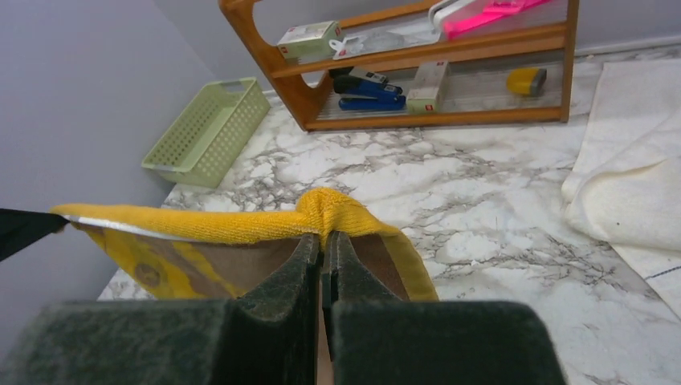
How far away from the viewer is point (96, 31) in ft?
2.432

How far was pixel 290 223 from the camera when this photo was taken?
0.150 metres

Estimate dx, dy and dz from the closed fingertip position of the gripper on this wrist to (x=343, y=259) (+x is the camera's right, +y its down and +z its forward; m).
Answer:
(0.007, 0.001, -0.044)

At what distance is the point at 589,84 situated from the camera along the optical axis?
54.1 centimetres

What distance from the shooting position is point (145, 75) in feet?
2.739

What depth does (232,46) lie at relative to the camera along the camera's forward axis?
0.874 metres

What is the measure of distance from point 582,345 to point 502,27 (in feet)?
1.301

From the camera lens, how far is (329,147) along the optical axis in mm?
704

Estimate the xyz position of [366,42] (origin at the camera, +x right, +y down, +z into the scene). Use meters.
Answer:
(0.038, -0.250, 0.569)

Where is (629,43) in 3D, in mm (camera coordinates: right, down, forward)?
(458, -242, 550)

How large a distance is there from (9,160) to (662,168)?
1021mm

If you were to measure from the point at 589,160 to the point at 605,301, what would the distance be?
0.192 m

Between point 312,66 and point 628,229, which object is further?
point 312,66

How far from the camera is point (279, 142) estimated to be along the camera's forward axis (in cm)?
79.0

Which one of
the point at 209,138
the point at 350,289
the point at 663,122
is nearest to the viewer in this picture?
the point at 350,289

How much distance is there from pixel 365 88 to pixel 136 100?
555 millimetres

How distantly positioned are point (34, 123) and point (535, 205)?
2.916 ft

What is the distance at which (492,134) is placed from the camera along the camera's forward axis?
56.0 centimetres

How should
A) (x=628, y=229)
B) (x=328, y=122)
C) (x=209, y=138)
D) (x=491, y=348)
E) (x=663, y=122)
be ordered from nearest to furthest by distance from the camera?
1. (x=491, y=348)
2. (x=628, y=229)
3. (x=663, y=122)
4. (x=328, y=122)
5. (x=209, y=138)

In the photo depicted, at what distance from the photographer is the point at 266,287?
0.086 meters

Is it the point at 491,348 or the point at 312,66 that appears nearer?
the point at 491,348

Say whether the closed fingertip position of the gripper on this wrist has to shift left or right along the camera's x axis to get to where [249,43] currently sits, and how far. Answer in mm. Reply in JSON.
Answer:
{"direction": "left", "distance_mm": 155}

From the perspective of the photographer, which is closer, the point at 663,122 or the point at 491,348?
the point at 491,348

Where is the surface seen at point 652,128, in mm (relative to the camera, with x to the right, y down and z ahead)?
(411, -88, 457)

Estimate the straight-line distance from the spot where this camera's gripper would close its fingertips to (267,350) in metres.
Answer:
0.104

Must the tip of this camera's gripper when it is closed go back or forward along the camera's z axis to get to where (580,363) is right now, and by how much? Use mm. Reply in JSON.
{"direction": "forward", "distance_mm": 199}

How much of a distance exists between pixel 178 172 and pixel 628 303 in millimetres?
793
